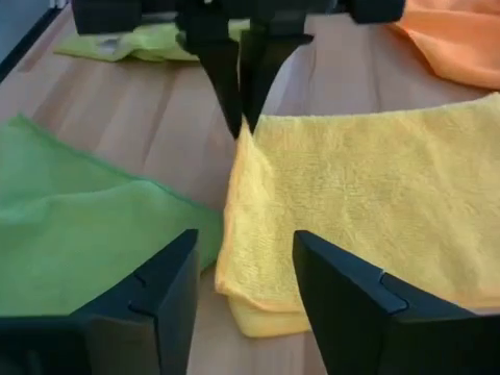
gripper advance to level with the lime green microfiber cloth near (35, 227) - 117 millimetres
forward distance from fingertips along the gripper's axis to the yellow towel near (423, 186) - 126 millimetres
the yellow towel near (423, 186) lateral displacement from the jaws - 131 millimetres right
